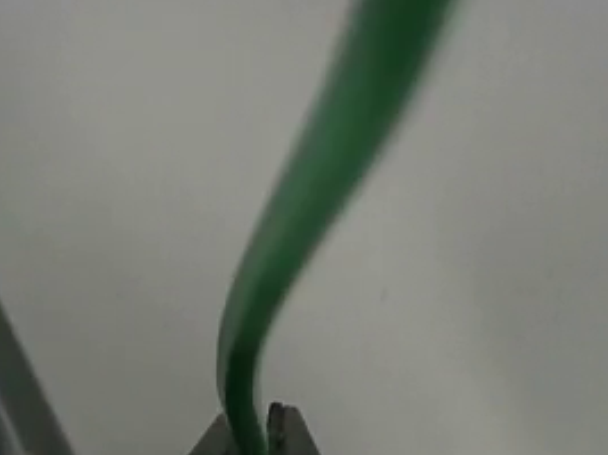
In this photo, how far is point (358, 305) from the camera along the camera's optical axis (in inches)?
9.74

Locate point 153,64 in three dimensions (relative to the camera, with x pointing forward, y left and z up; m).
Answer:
(0.293, 0.048, 0.051)

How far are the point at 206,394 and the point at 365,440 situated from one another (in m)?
0.051

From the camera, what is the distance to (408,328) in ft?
0.788

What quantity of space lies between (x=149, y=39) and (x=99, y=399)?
0.116m

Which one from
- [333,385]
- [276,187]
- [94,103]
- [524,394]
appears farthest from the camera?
[94,103]

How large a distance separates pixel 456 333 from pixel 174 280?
89 mm

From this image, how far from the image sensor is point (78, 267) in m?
0.289

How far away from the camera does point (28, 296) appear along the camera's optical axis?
294mm

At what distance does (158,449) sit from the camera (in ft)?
0.863

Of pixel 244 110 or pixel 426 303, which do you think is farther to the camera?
pixel 244 110

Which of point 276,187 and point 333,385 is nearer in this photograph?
point 333,385

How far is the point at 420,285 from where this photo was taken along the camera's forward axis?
0.242m

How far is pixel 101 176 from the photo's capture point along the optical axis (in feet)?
0.959

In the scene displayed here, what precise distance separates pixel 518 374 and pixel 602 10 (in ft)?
0.317

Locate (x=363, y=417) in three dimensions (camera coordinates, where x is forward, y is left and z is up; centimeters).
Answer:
(24.0, -1.6, -5.1)

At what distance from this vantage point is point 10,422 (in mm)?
287
